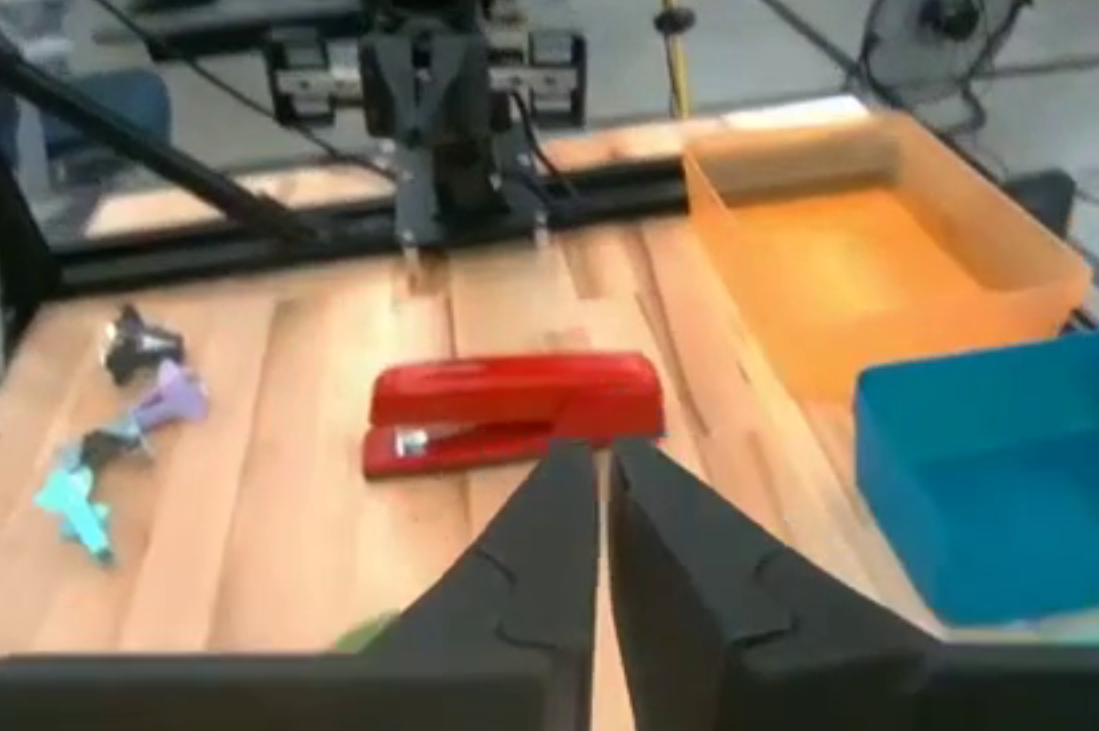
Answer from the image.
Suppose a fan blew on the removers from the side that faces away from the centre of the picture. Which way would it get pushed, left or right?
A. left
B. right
B.
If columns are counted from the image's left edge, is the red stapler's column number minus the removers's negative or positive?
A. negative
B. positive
B.
